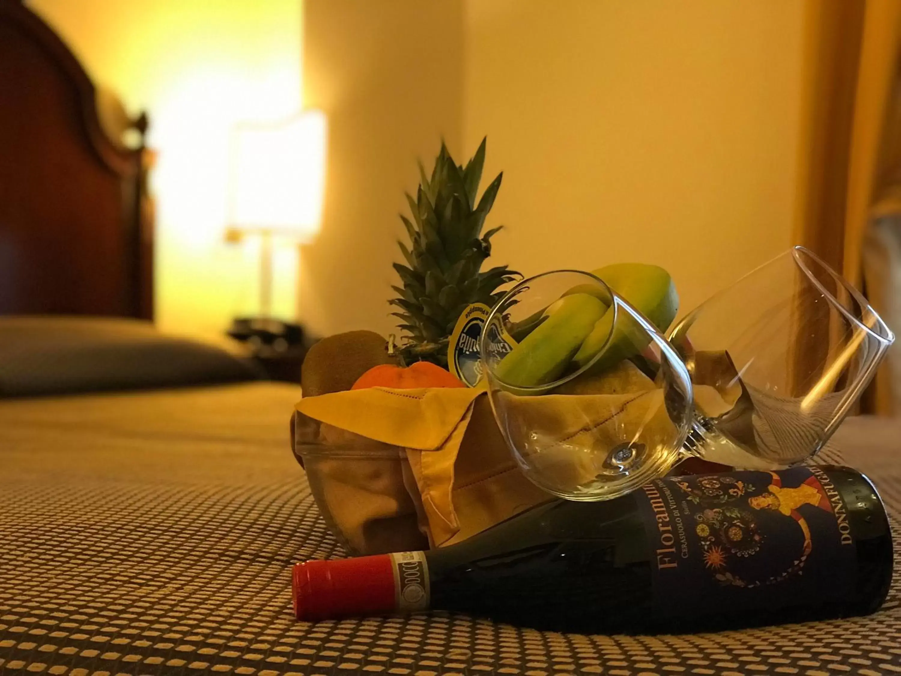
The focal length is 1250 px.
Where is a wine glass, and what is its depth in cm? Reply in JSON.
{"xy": [584, 388], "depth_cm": 59.7}
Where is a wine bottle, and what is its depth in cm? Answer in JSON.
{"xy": [644, 561], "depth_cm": 57.9}
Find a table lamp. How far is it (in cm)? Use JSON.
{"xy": [275, 205], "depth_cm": 247.1}
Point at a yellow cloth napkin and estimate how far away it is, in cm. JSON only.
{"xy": [457, 456], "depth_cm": 64.2}
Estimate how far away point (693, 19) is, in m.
1.837
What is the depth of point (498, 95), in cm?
216.2
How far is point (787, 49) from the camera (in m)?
1.715
